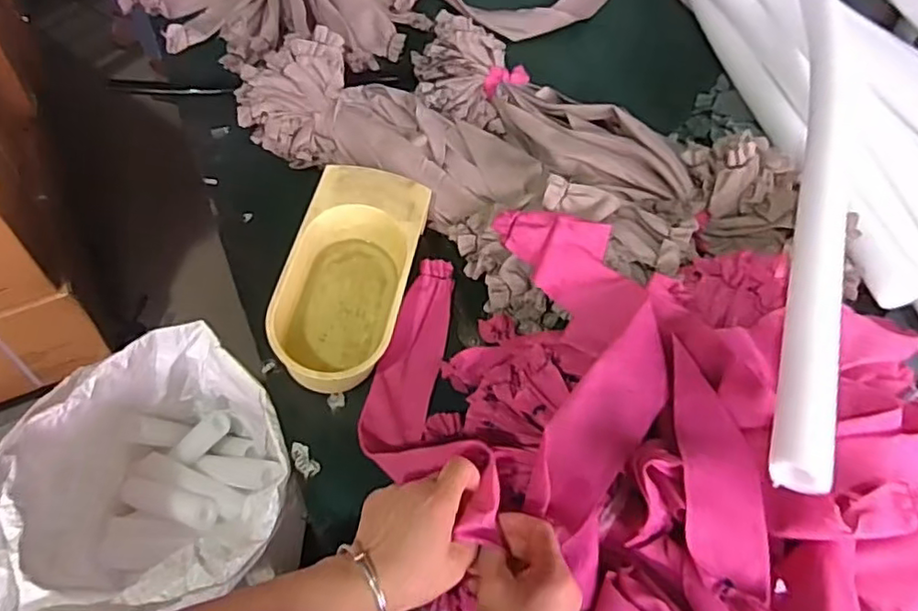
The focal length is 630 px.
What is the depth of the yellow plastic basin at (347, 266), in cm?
80.5
